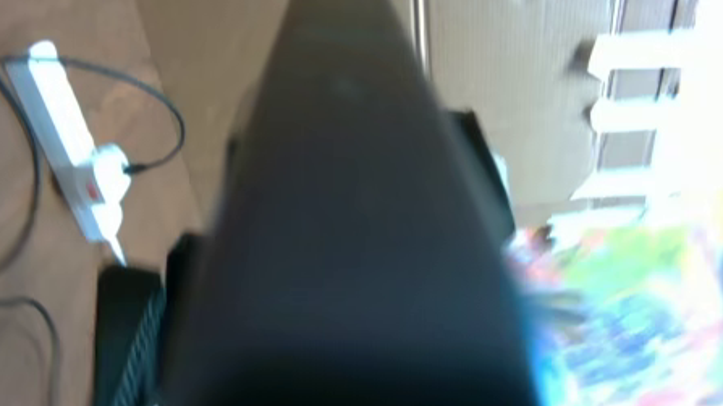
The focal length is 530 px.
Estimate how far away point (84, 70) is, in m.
0.619
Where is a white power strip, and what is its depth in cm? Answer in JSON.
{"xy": [89, 167], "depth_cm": 51.2}
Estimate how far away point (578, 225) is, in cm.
101.9
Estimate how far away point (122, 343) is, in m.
0.156
